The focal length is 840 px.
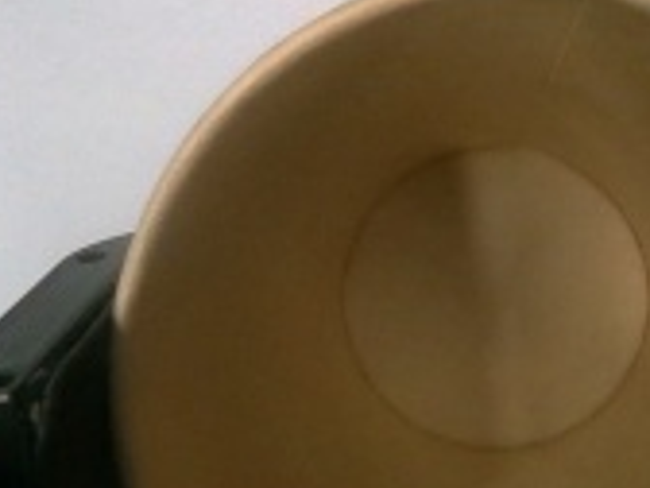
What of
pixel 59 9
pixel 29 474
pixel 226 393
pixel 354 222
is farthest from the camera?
pixel 59 9

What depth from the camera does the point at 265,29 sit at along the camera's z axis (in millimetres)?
156

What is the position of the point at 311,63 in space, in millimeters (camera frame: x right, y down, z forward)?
(-1, -15, 70)

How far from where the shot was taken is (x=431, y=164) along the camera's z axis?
13.2 centimetres

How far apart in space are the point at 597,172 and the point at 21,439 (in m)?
0.084

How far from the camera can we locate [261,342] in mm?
96

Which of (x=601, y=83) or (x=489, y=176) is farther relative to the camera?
(x=489, y=176)

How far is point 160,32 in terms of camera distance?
16.0cm

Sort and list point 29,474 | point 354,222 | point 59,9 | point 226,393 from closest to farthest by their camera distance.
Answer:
1. point 29,474
2. point 226,393
3. point 354,222
4. point 59,9

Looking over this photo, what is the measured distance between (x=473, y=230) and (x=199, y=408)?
0.064 metres

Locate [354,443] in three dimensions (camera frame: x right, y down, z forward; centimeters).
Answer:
(0.4, 2.7, 11.3)

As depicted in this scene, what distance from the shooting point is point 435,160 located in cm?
13.2

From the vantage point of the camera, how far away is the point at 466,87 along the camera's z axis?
0.289ft

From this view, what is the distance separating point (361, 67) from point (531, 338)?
0.233ft

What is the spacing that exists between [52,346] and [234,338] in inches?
0.90

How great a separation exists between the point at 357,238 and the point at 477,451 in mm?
39

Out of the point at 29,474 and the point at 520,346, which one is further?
the point at 520,346

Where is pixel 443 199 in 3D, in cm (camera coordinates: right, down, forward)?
(1.9, -0.7, 13.3)

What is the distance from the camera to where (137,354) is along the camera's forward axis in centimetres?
7.3

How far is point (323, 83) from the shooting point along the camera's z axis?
74mm

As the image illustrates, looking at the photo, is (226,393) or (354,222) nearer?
(226,393)

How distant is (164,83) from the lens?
0.527ft

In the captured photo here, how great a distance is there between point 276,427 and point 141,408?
0.079ft
